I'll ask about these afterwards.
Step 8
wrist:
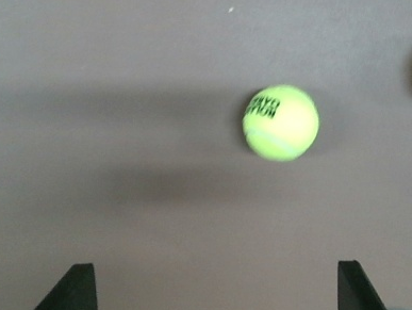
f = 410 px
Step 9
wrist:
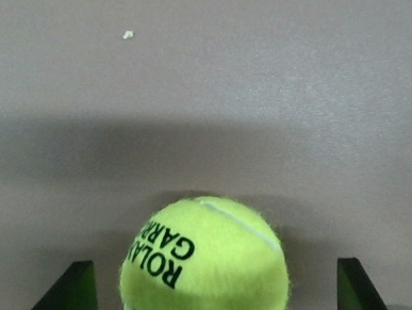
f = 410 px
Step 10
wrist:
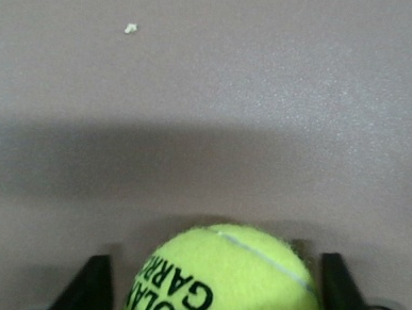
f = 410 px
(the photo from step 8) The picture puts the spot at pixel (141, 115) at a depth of 41.4 cm.
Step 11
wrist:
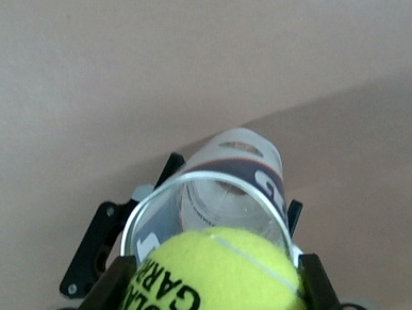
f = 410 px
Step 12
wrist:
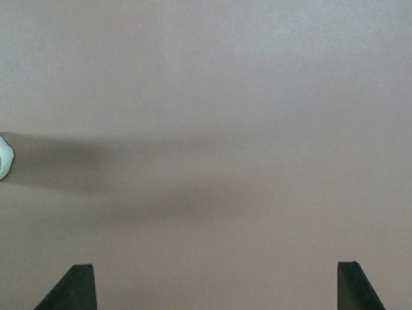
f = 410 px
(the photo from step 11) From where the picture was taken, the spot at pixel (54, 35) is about 37.7 cm away.
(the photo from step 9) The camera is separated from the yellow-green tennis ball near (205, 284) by 14.6 cm.
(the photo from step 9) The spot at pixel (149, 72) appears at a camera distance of 20.0 cm.
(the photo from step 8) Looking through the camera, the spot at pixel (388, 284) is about 42.7 cm away.
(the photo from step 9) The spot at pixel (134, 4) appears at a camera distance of 19.8 cm.
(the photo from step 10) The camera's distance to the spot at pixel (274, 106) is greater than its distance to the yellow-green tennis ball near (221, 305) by 5.2 cm.
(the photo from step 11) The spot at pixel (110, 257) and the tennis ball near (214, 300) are 21.4 cm apart.
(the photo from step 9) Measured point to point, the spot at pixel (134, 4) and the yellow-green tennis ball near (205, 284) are 13.3 cm apart.
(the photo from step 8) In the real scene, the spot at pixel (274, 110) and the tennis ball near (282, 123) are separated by 1.3 cm, point to point.
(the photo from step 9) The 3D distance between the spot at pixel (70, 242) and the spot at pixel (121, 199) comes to 3.2 cm.
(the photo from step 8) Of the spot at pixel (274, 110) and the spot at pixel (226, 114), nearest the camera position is the spot at pixel (274, 110).
